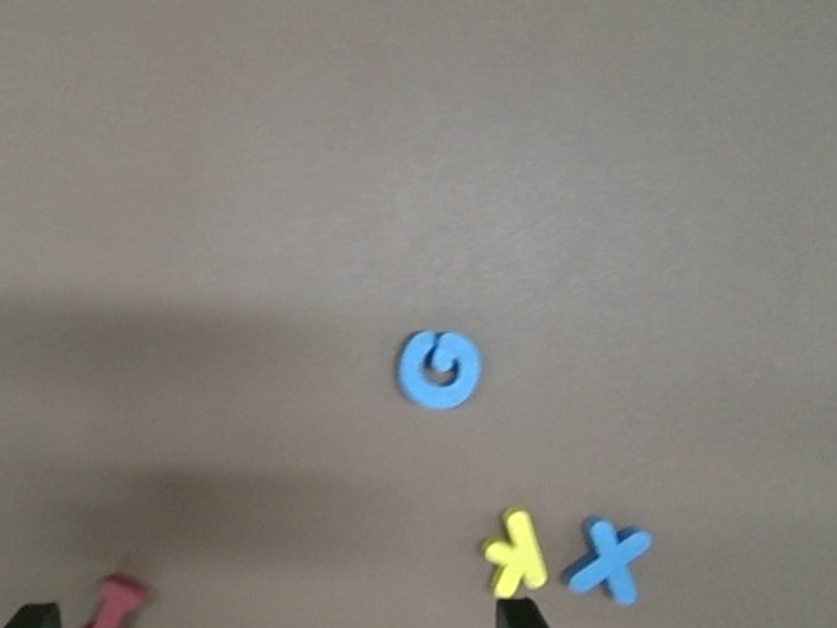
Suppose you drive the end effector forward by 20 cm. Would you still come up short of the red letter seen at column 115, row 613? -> no
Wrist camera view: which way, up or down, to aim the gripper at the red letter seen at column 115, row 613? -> down
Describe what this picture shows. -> A few colourful toy letters, including a blue G, a blue X and a yellow K, lie on a plain grey-brown surface, with a red piece and dark gripper tips at the bottom edge.
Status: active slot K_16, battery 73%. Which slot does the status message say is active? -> K_16
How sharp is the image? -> Slightly blurry and soft
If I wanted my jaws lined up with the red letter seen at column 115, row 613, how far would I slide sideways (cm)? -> 7.4 cm left
